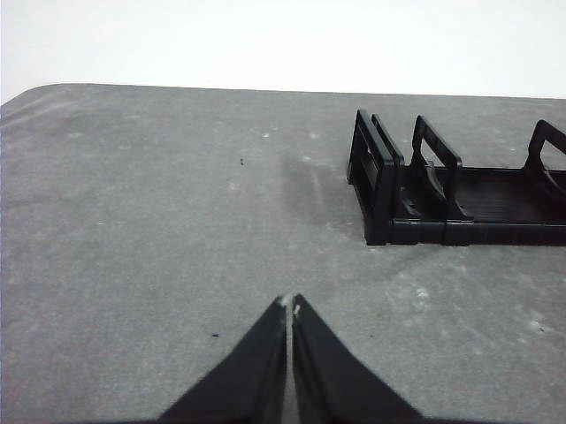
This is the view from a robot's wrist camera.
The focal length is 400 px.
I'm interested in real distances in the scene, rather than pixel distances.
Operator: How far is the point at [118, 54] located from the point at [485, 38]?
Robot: About 612 millimeters
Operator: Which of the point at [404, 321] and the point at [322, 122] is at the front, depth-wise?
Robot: The point at [404, 321]
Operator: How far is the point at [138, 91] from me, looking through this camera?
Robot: About 662 millimeters
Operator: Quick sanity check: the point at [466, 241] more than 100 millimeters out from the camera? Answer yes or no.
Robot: Yes
